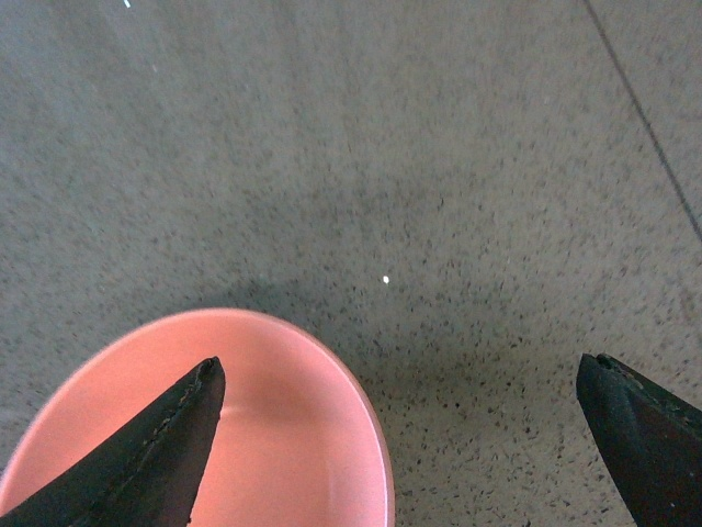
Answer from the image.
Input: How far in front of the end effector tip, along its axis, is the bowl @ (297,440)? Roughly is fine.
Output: Looks like 6 centimetres.
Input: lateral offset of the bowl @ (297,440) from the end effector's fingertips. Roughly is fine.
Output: About 3 centimetres to the left.
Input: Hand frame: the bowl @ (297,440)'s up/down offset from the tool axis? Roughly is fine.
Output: You need 10 centimetres down.
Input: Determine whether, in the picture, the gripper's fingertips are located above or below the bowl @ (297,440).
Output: In the picture, the gripper's fingertips are above the bowl @ (297,440).
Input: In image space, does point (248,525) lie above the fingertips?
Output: No.
